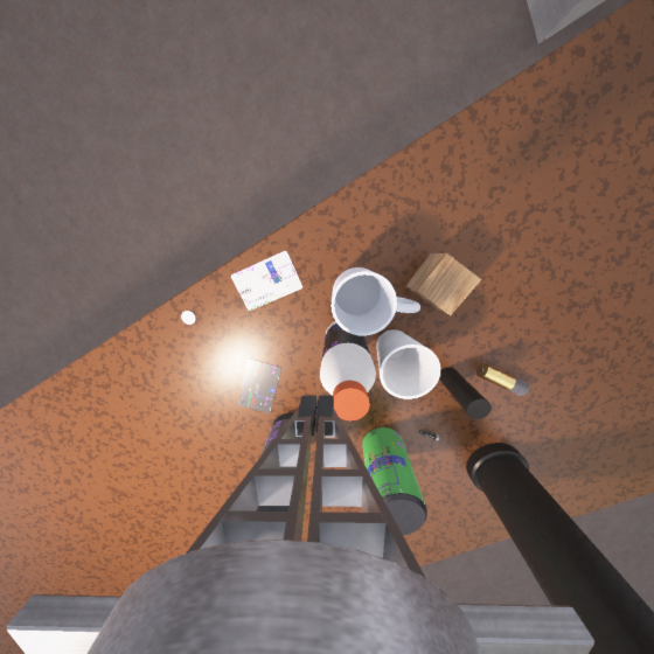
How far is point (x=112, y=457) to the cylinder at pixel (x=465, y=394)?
around 59.3 centimetres
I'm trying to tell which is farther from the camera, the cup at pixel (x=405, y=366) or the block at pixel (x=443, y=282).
the cup
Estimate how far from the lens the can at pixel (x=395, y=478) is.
around 30.2 centimetres
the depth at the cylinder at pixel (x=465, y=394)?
around 29.8 centimetres
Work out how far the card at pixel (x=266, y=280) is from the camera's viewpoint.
around 33.4 centimetres
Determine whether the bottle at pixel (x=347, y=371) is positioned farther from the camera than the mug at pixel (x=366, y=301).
nope
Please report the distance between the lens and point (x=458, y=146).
around 28.2 centimetres
